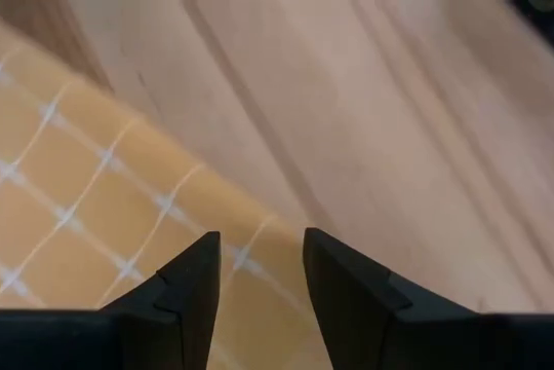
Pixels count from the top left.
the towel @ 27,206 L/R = left
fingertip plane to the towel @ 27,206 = 0.036 meters
